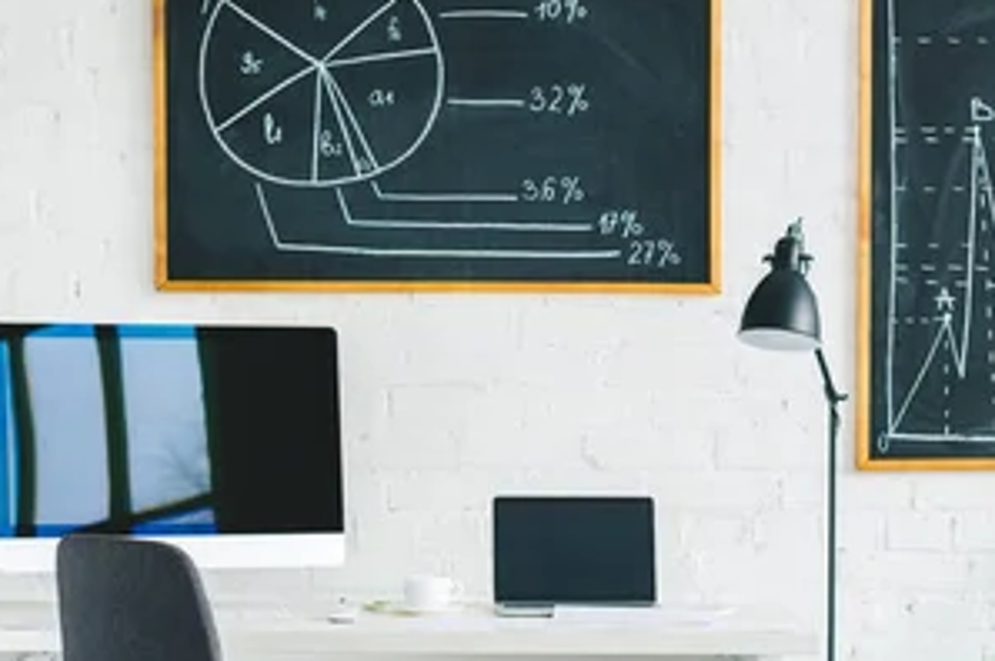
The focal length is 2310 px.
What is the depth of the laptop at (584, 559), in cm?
388.5
